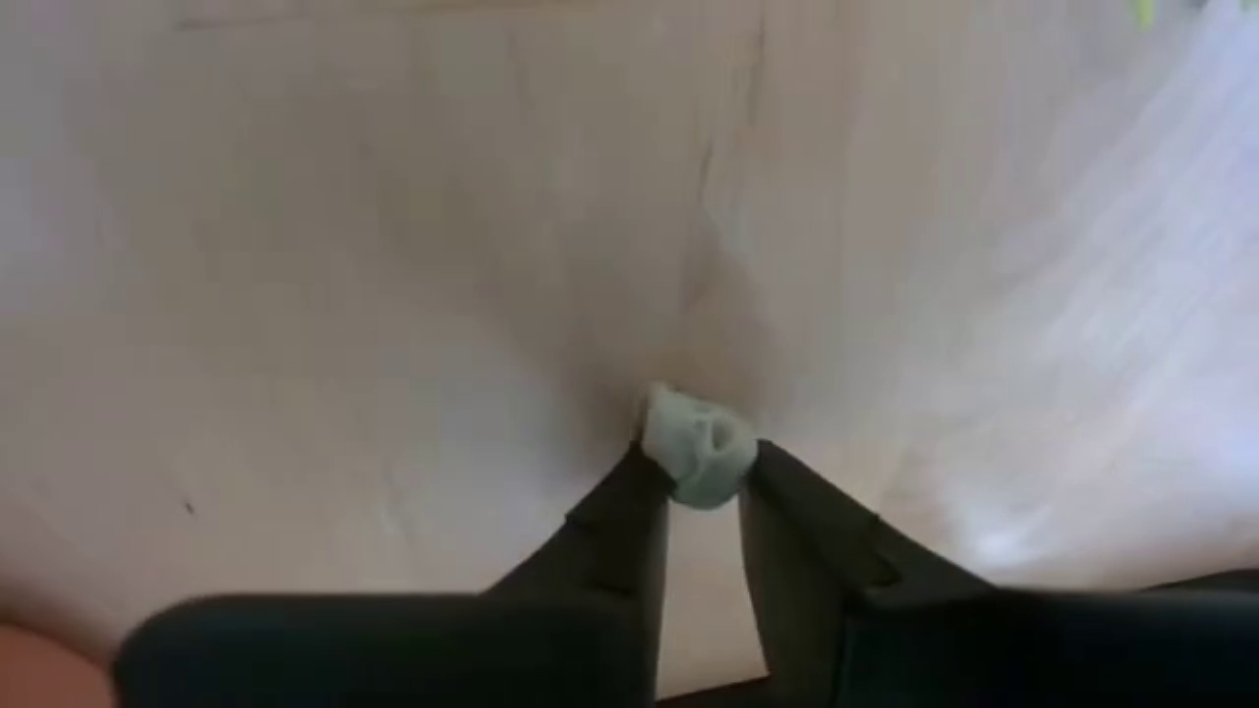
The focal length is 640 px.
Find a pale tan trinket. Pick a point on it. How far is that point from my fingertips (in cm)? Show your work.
Where the fingertips would meet: at (699, 464), depth: about 10.9 cm
Pale tan trinket: at (699, 443), depth: about 9.1 cm
Forward = object depth - fingertip depth = 9.1 - 10.9 = -1.8 cm
Right of the fingertips: about -0.2 cm
Down from the fingertips: about -0.6 cm
Straight-line distance = sqrt(forward^2 + right^2 + down^2) = sqrt((-1.8)^2 + (-0.2)^2 + (-0.6)^2) = 1.9 cm
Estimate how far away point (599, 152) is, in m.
0.066
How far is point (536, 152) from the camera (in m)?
0.064
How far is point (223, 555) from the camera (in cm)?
9.5
